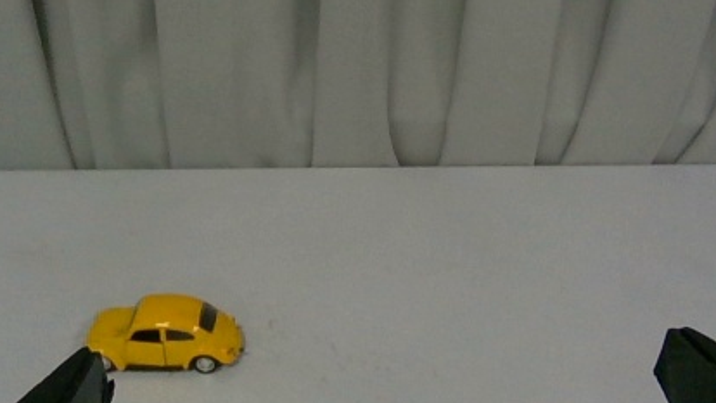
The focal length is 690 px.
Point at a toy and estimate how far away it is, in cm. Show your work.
Pixel: (172, 329)
Endpoints: (91, 329), (243, 335)
Span in the image = sqrt((243 - 91)**2 + (335 - 329)**2) = 152 px
Physical span ~ 9.4 cm
Distance = focal length * physical span / span in the image = 690 * 9.4 / 152 = 42.7 cm
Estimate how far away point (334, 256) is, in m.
0.563
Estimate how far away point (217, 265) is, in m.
0.552
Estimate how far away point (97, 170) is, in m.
0.691
